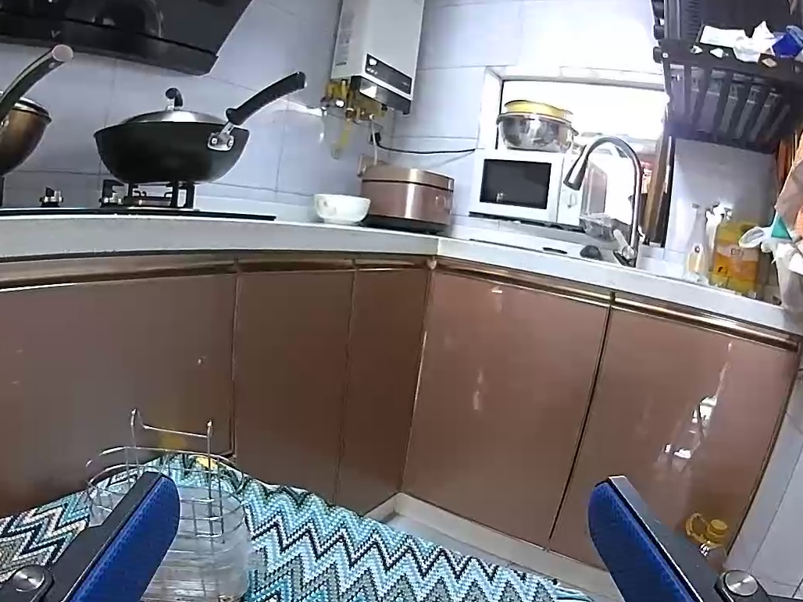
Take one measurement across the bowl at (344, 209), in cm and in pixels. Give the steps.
Actual span ≈ 16.8 cm
Edges: (314, 207), (368, 211)
Span in pixels = √((368 − 314)² + (211 − 207)²) = 54 px
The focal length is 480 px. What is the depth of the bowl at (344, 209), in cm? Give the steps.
Depth = focal length × actual span ÷ span in pixels = 480 × 16.8 ÷ 54 = 149.3 cm
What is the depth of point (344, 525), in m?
0.557
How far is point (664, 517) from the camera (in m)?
0.921
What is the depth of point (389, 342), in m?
1.107
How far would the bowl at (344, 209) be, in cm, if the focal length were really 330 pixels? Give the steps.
Depth = focal length × actual span ÷ span in pixels = 330 × 16.8 ÷ 54 = 102.7 cm
